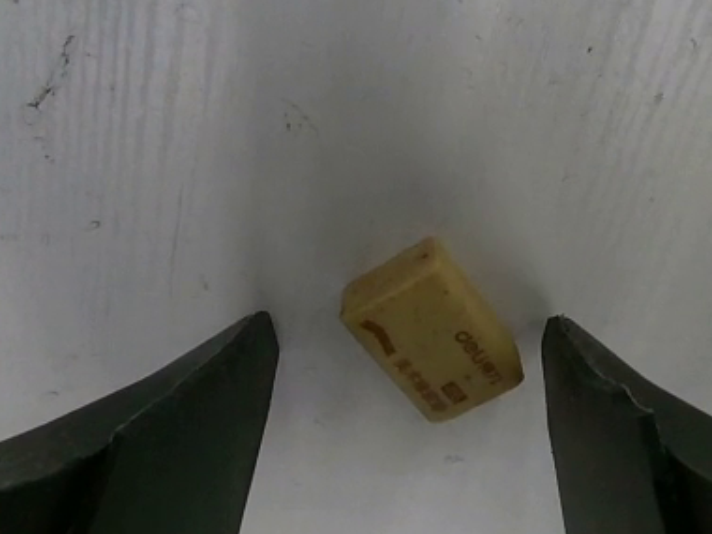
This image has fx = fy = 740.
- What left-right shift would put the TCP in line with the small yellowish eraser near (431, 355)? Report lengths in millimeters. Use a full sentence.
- The lateral move that lines the hand up with the small yellowish eraser near (431, 355) is 5 mm to the right.
